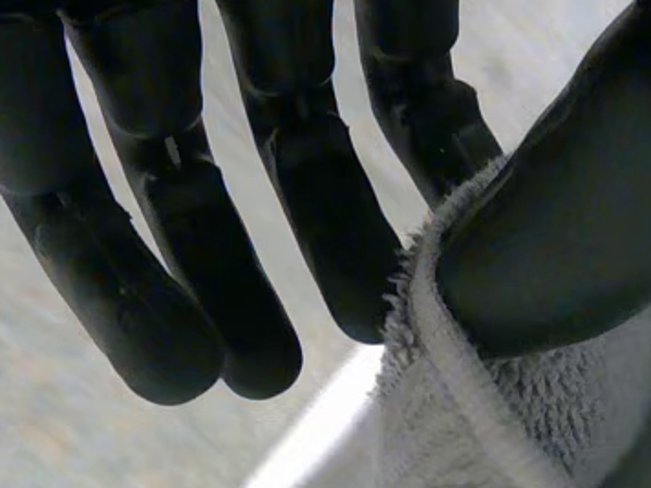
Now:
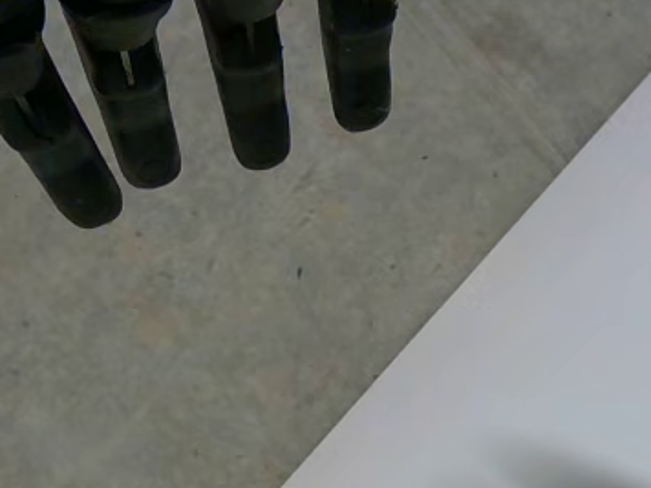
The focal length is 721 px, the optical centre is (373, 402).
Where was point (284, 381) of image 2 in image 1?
[167, 482]
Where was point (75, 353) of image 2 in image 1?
out of view
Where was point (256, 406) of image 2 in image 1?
out of view
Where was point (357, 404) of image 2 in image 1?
out of view
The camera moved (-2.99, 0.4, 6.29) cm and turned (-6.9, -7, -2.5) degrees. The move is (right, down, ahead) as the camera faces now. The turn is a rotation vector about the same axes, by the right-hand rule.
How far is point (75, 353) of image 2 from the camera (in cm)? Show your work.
In image 1: out of view, so can't triangulate
Depth by eye ≈ 51.4 cm
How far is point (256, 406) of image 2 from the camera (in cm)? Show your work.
In image 1: out of view, so can't triangulate
Depth by eye ≈ 55.2 cm
